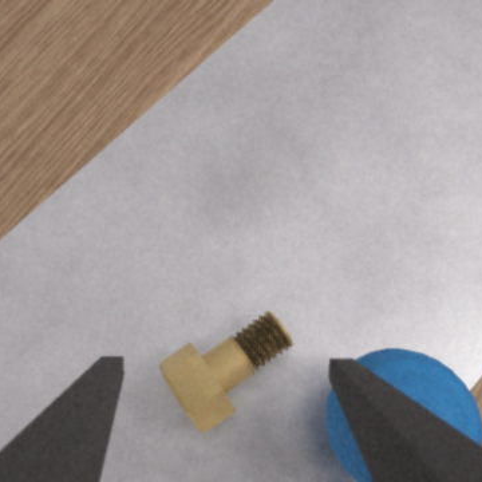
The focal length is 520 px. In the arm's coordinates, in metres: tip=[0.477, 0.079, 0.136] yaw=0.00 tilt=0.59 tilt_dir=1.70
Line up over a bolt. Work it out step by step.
Bolt: at (221, 370)
Where the gripper would land: (232, 395)
Error right in the picture: about -0.004 m
Error up in the picture: about 0.008 m
Picture right, in the arm's axes = (cos(yaw), sin(yaw)) = (cos(0.00), sin(0.00)) = (1.000, 0.000)
Picture up, in the arm's axes = (-sin(yaw), cos(yaw)) = (0.000, 1.000)
Move = error right * picture right + error up * picture up = -0.004 * (1.000, 0.000) + 0.008 * (0.000, 1.000) = (-0.004, 0.008) m
Target = tip + move = (0.477, 0.079) + (-0.004, 0.008) = (0.473, 0.087) m
Distance to move = sqrt((-0.004)^2 + 0.008^2) = 0.009 m
Already lined up (within 0.02 m)? 0.009 < 0.02, so yes
